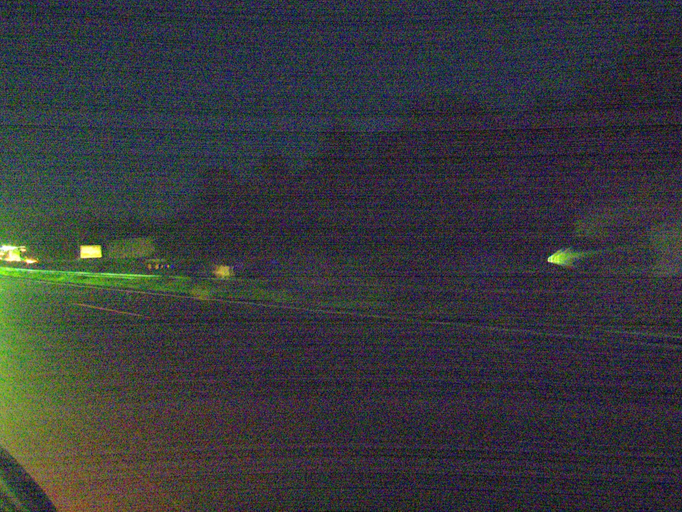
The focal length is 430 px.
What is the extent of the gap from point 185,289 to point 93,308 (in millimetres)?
7181

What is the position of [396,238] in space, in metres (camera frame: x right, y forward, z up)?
(5.42, 41.75, 1.71)

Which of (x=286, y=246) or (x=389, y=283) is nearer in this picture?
(x=389, y=283)

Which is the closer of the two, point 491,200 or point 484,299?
point 484,299

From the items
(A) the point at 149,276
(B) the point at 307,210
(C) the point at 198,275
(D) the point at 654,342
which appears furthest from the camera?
(B) the point at 307,210

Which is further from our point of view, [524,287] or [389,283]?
[389,283]

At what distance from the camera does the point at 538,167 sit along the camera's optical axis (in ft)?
107

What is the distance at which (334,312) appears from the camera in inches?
478

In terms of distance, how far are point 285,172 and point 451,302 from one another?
49.7 meters

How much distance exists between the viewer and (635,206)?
91.3 feet

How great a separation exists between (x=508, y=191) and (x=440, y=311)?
24.1m

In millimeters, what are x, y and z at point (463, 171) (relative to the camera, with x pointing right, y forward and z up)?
(11385, 39145, 7589)

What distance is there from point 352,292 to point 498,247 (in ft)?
81.1

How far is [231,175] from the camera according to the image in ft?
237

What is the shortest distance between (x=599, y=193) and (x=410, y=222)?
1579 cm

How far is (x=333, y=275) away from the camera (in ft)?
51.2

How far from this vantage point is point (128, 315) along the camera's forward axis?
12.1m

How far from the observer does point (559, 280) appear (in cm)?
1072

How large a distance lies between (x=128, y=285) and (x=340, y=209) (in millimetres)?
24863

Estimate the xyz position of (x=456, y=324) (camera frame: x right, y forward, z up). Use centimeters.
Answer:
(260, 955, -149)

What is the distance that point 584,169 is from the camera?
3146 cm

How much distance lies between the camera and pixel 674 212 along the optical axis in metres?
27.2

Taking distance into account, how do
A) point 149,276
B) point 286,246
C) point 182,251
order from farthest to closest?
1. point 182,251
2. point 286,246
3. point 149,276
